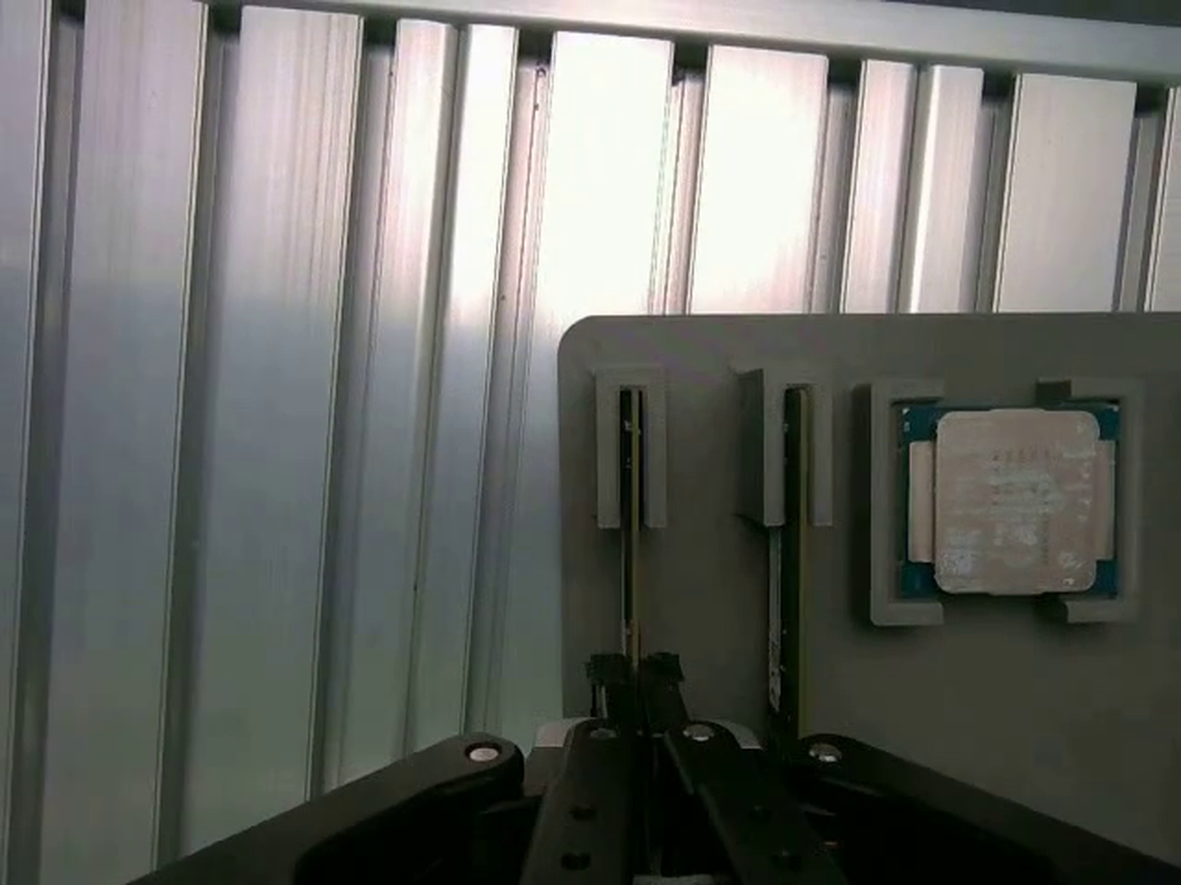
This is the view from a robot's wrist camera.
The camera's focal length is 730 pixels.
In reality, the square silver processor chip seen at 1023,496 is 42 millimetres wide.
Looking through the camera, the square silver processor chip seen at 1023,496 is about 167 millimetres away.
